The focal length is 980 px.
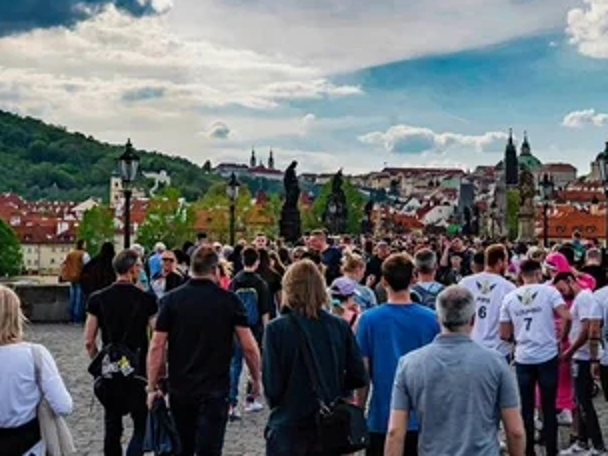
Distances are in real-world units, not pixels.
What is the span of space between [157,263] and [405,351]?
1028 centimetres

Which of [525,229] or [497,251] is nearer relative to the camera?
[497,251]

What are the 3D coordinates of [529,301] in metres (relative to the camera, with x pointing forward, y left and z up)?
(8.03, -1.87, -0.61)

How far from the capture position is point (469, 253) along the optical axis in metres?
23.4

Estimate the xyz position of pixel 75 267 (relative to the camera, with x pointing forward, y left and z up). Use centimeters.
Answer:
(1979, 445, -75)

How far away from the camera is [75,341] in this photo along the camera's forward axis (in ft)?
57.9

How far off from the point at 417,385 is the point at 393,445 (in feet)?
0.99

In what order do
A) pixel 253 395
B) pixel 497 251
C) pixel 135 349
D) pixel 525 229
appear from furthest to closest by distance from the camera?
pixel 525 229 > pixel 253 395 > pixel 497 251 > pixel 135 349

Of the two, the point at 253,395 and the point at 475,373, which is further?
the point at 253,395

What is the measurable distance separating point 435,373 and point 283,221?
30598 millimetres

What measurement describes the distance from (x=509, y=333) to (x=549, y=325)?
0.35m

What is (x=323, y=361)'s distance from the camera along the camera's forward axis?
5.30 metres

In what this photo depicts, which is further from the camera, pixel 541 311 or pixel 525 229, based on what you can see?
pixel 525 229

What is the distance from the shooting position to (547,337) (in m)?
8.00

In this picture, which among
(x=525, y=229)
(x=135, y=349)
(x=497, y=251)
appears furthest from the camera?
(x=525, y=229)

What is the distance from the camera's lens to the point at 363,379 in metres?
5.43

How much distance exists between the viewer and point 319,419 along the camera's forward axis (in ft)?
17.2

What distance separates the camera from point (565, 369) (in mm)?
9945

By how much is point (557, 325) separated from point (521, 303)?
407 millimetres

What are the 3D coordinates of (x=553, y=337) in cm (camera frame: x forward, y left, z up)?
(802, -207, -91)

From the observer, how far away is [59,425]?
4.89 m

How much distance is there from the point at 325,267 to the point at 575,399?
20.2 ft

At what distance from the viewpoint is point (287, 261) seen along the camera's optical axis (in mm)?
15256
